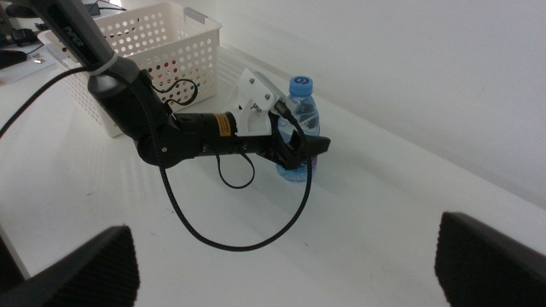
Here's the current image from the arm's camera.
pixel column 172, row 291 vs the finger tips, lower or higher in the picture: lower
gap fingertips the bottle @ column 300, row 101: 418 millimeters
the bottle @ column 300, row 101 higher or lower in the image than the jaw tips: higher
